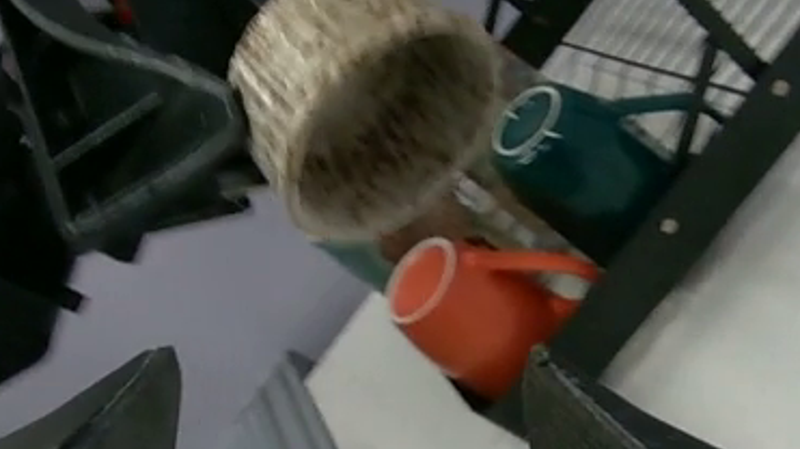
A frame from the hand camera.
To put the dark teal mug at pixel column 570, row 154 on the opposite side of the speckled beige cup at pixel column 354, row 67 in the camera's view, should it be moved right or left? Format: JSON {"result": "left"}
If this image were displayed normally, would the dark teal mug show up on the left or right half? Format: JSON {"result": "right"}
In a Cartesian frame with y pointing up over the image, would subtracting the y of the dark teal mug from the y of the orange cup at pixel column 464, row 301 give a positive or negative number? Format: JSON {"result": "negative"}
